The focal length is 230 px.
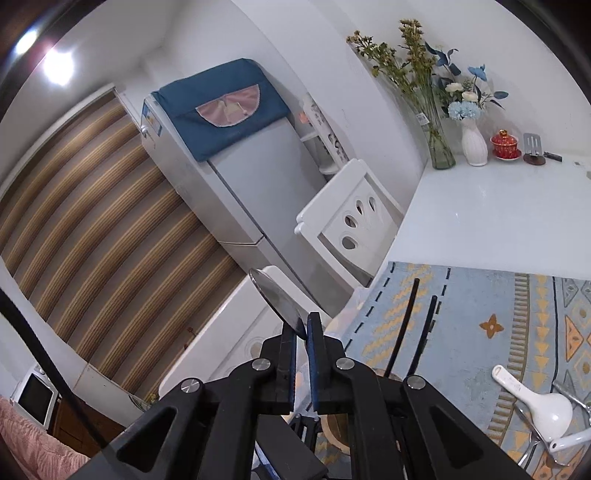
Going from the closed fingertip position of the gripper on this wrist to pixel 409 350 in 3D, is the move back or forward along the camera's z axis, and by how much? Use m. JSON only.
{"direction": "forward", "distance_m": 0.186}

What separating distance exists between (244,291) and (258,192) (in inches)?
25.64

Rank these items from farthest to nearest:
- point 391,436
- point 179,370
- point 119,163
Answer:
1. point 119,163
2. point 179,370
3. point 391,436

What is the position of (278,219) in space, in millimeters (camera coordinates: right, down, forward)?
(-84, -191, 1037)

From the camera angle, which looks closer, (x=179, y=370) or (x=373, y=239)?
(x=179, y=370)

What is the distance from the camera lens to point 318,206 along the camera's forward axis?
55.8cm

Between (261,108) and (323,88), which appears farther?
(261,108)

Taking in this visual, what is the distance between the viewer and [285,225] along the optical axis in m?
1.061

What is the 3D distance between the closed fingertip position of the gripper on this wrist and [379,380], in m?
0.064

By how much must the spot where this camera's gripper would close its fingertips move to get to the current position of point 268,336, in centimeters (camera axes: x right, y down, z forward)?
(-5.9, 11.7, 31.4)

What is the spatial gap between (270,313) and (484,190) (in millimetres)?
670

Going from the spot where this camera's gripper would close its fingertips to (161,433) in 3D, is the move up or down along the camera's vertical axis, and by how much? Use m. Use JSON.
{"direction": "down", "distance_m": 0.018}

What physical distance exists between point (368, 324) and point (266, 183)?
791 mm

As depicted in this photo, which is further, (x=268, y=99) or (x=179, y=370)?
(x=268, y=99)

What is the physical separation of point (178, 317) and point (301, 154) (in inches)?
50.94

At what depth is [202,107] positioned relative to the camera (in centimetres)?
72.0

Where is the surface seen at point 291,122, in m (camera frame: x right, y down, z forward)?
(-0.027, -0.730, 1.031)

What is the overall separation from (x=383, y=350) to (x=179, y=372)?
1.197ft

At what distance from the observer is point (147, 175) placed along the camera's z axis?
46.39 inches

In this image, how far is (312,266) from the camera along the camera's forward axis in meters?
1.190

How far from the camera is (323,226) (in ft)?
1.834

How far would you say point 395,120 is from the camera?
1.934ft

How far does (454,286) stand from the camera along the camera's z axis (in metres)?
0.351

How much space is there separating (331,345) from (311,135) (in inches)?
34.93

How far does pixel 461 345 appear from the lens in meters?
0.266

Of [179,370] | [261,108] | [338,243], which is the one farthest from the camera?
[261,108]

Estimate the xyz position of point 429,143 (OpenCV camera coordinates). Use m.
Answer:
(0.482, -0.428, 0.644)
